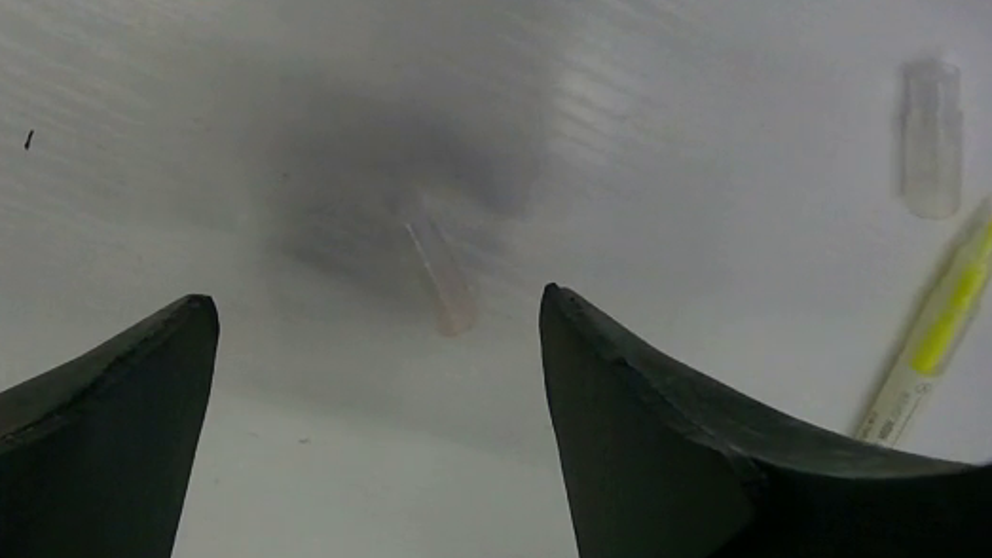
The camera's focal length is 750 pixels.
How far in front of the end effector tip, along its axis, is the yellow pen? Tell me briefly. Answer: Approximately 0.019 m.
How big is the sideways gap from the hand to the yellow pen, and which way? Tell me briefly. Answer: 0.143 m right, approximately.
